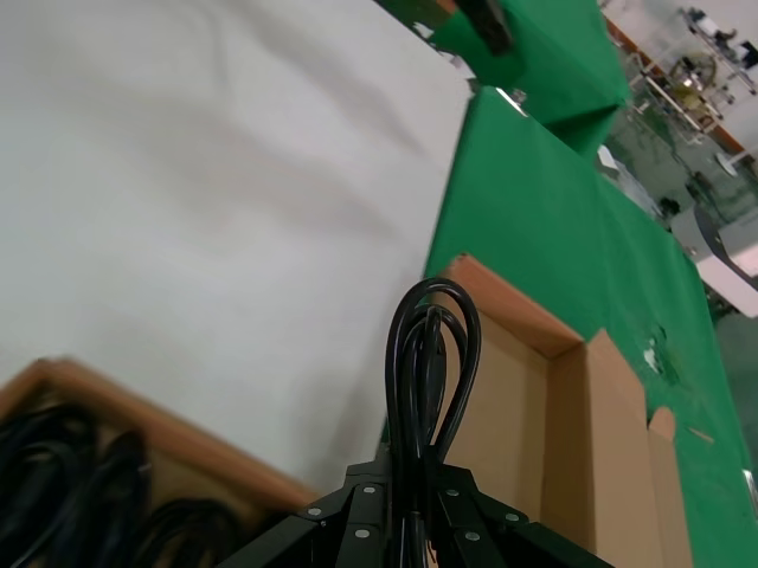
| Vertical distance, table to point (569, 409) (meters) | 0.03 |
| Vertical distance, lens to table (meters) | 0.32 |
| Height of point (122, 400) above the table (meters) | 0.05 |
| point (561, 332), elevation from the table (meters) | 0.04 |
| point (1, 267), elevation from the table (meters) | 0.00 |
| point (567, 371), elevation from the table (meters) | 0.03 |
